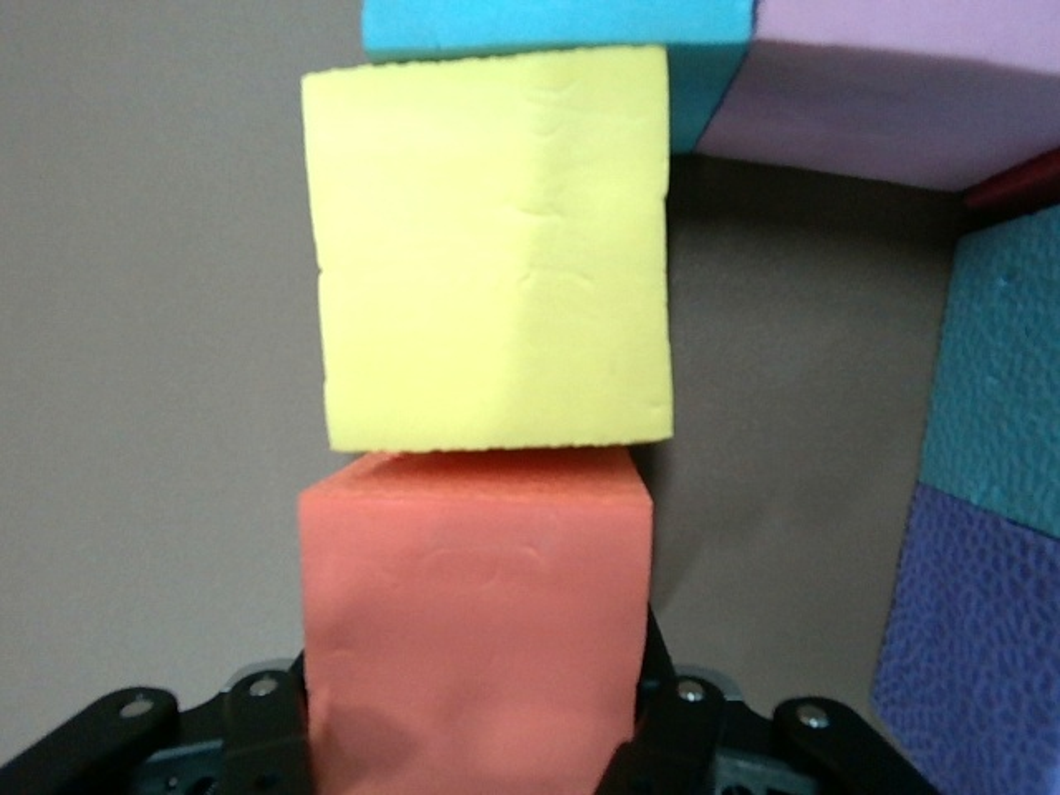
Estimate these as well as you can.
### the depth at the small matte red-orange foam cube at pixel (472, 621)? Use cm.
Depth: 10.7 cm.

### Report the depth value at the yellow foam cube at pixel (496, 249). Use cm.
About 10.3 cm.

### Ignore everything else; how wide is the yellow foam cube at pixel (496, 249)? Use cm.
That'd be about 5.6 cm.

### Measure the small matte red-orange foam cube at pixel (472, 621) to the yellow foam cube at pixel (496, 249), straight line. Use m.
I get 0.061 m.

